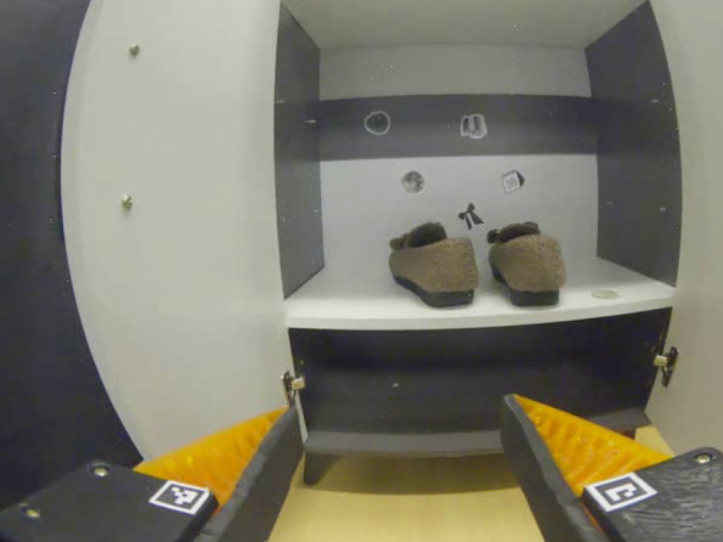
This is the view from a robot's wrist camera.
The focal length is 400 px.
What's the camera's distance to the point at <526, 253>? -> Approx. 388 millimetres.
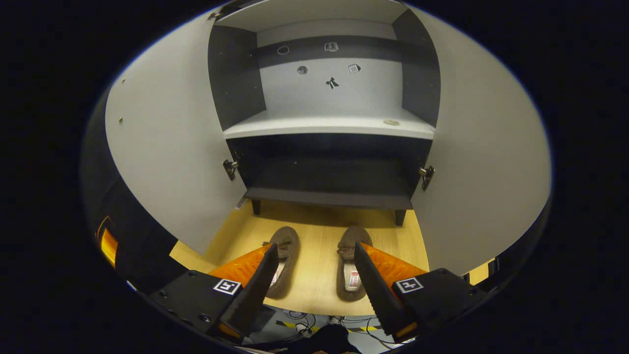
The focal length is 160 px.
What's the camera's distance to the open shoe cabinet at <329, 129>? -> Approx. 254 millimetres.
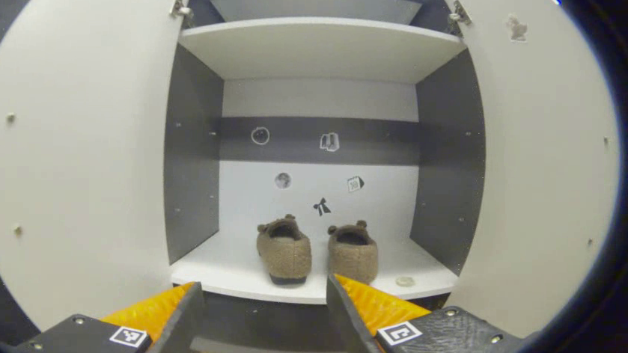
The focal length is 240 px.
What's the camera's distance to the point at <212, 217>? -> Approx. 546 millimetres.
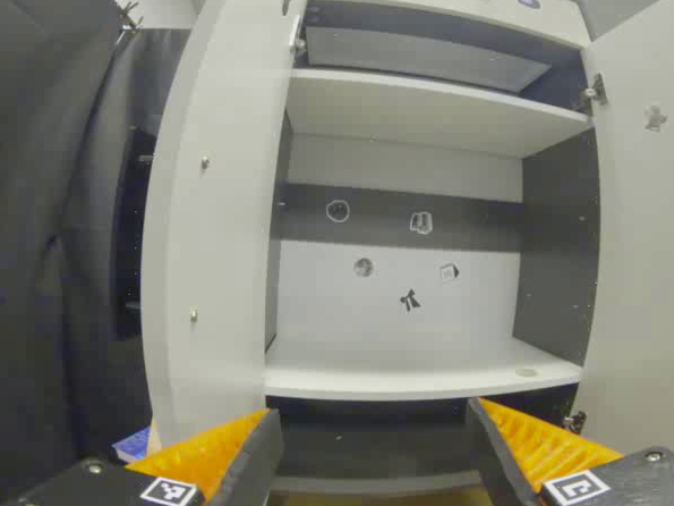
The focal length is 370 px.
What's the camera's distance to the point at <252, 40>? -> Approx. 259 millimetres.
